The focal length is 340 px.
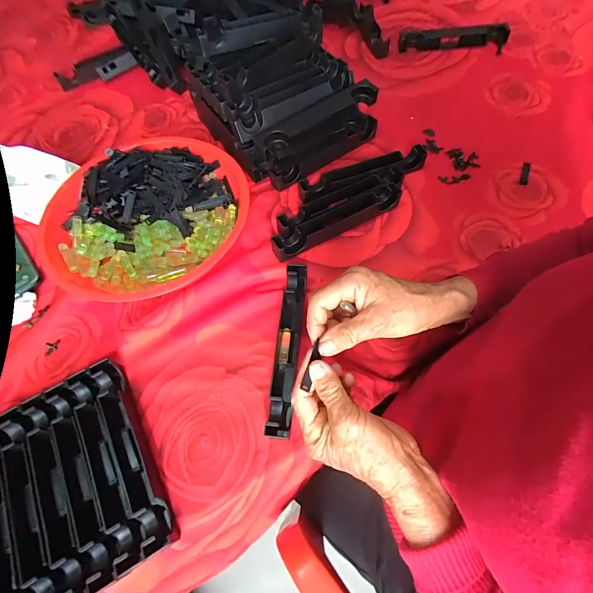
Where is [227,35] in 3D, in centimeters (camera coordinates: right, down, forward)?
(-10.7, -40.4, 52.7)

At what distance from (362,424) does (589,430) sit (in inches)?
5.26

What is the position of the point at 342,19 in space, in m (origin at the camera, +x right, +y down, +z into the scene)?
(0.091, -0.549, 0.676)

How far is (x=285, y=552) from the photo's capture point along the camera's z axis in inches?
13.61

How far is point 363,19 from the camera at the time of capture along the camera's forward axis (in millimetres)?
673

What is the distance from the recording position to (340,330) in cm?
28.4

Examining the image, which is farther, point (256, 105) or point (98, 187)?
point (256, 105)

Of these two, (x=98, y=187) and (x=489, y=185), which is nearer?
(x=98, y=187)

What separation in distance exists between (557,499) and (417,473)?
0.099m

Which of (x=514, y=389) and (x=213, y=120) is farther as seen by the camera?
(x=213, y=120)

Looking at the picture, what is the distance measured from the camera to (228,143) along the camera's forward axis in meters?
0.541

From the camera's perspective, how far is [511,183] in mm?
504

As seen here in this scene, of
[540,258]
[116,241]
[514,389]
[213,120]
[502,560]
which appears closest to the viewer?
[502,560]

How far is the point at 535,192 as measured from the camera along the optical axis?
1.618 feet

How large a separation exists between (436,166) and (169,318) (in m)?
0.452

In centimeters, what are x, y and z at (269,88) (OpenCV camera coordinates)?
(-4.0, -30.3, 49.7)

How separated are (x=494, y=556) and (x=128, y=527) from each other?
0.976 feet

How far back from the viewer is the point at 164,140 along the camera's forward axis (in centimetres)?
46.9

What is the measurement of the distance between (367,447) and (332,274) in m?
0.236

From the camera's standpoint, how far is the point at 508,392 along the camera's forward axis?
225mm

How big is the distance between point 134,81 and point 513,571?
0.854m

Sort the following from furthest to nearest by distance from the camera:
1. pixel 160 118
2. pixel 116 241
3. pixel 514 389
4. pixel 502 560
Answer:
pixel 160 118
pixel 116 241
pixel 514 389
pixel 502 560

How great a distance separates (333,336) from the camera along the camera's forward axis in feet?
0.943
